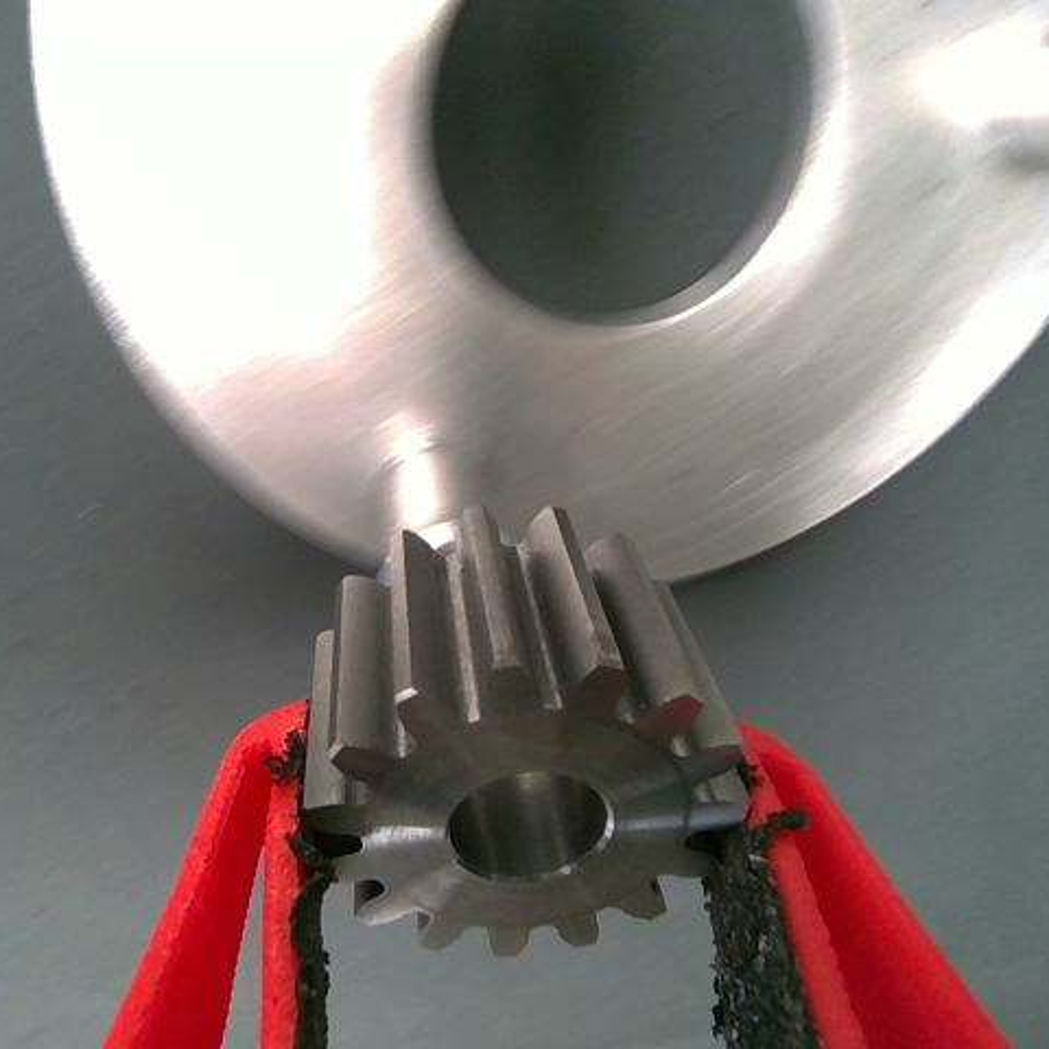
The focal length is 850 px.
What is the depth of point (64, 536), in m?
0.131
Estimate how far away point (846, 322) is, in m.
0.119
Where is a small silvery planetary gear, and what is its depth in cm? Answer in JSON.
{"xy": [525, 741], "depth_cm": 7.4}
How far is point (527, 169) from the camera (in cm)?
11.0
